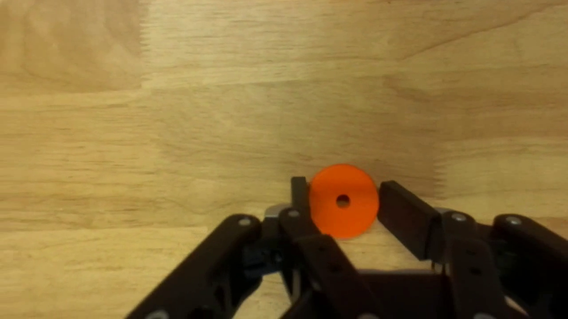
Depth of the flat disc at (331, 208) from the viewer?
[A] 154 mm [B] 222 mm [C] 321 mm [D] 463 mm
[A] 154 mm
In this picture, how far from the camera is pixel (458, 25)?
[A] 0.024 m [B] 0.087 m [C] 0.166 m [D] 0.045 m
[C] 0.166 m
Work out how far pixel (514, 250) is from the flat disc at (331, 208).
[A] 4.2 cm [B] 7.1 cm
[B] 7.1 cm
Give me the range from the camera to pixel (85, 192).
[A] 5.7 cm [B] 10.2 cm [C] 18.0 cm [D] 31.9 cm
[C] 18.0 cm
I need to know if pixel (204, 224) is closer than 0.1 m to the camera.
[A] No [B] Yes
[A] No
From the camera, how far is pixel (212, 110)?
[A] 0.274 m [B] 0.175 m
[B] 0.175 m
